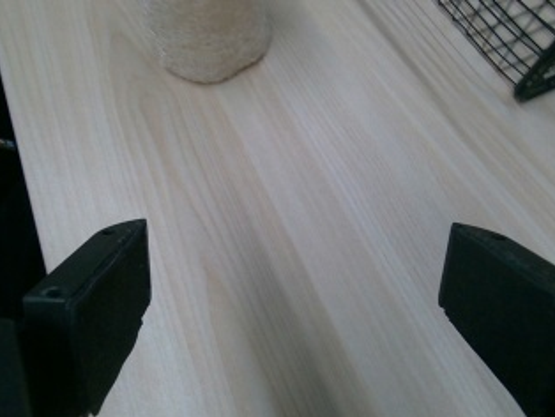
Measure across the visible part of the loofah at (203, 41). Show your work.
True size: about 6.1 cm
Endpoints: (154, 41), (269, 41)
Apparent size = 269 - 154 = 115 px
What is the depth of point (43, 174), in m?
0.20
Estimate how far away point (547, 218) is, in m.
0.17
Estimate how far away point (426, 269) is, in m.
0.17
